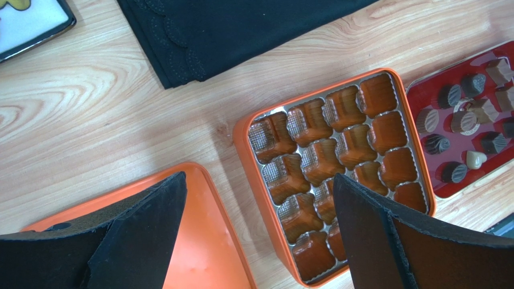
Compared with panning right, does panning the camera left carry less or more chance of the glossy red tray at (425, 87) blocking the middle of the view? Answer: Less
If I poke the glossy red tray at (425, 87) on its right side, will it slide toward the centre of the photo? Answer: Yes
